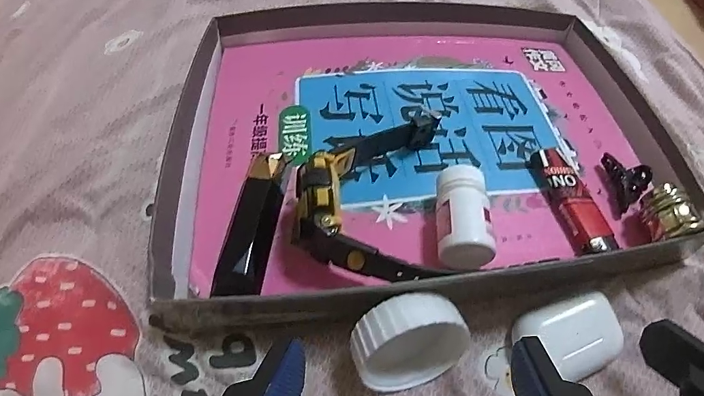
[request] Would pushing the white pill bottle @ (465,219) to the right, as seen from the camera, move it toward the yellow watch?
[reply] no
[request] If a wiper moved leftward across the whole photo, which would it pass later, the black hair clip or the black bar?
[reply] the black bar
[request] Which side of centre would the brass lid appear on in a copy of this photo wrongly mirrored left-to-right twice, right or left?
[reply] right
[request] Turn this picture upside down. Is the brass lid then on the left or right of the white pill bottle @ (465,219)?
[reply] left
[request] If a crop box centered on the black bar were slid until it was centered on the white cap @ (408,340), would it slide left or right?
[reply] right
